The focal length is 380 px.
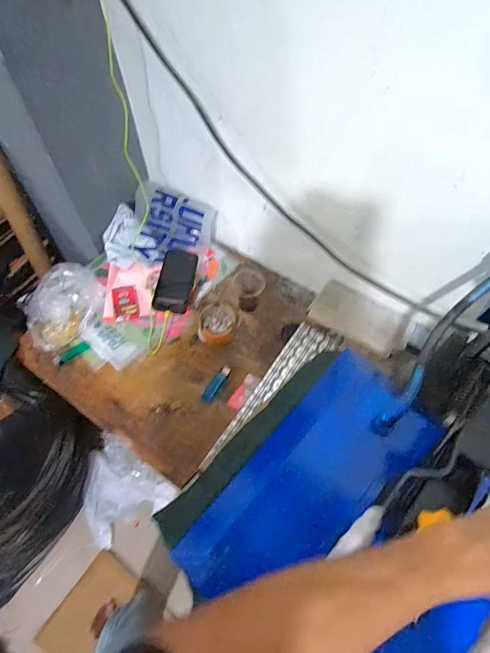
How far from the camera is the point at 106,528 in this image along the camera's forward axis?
129.0cm

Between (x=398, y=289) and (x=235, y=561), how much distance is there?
0.564m

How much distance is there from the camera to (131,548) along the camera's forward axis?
1.296 metres

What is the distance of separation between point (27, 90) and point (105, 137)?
7.05 inches

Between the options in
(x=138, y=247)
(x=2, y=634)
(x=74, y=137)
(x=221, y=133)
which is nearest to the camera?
(x=221, y=133)

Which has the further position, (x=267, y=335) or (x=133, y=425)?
(x=267, y=335)

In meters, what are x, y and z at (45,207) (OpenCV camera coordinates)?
(-0.627, -0.374, 1.158)

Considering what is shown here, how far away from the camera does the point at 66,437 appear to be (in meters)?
0.991

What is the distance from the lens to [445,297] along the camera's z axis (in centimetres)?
72.6

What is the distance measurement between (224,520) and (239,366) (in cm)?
38.5

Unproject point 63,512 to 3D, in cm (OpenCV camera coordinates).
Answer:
(-57.4, 58.7, 118.4)

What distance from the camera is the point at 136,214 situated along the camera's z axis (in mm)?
985

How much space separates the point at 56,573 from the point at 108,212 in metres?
1.217

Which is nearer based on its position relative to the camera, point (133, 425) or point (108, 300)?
point (133, 425)

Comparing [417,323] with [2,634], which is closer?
[417,323]

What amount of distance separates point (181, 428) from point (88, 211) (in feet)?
1.964

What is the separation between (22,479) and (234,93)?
96.5 cm

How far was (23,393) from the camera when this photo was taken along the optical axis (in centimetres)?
84.7

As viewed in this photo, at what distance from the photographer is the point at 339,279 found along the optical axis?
835 mm

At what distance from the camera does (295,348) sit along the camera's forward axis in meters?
0.793

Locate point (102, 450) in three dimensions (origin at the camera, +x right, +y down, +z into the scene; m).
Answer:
(-0.544, 0.471, 1.431)

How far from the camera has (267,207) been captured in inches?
31.44

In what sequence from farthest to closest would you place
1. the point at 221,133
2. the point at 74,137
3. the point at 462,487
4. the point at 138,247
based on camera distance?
1. the point at 138,247
2. the point at 74,137
3. the point at 221,133
4. the point at 462,487
